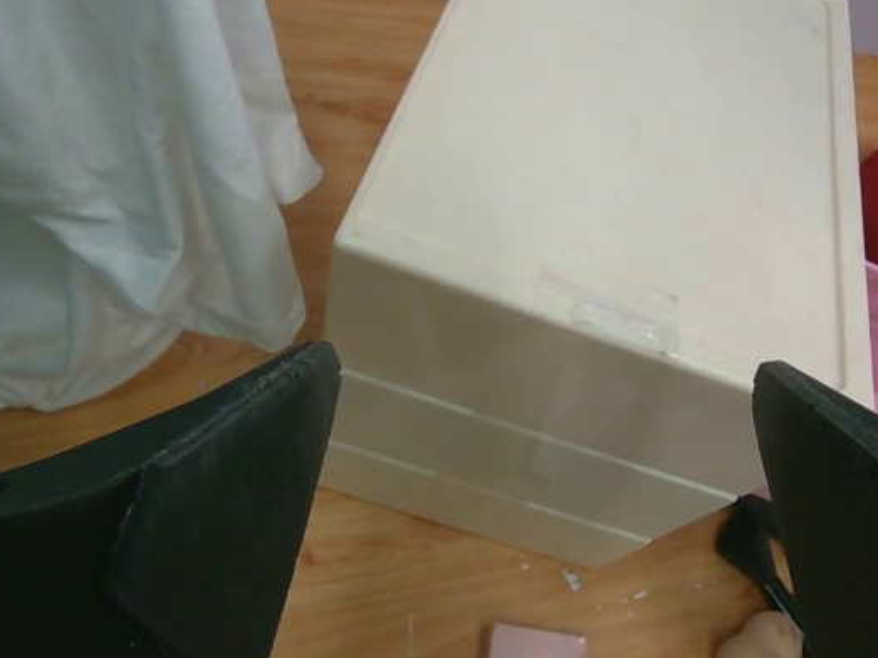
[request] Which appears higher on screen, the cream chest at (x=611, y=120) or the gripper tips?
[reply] The cream chest at (x=611, y=120).
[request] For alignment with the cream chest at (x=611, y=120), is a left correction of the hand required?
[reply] No.
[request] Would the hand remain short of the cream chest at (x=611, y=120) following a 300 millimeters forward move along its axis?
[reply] No.
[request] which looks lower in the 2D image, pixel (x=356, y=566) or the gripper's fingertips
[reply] Pixel (x=356, y=566).
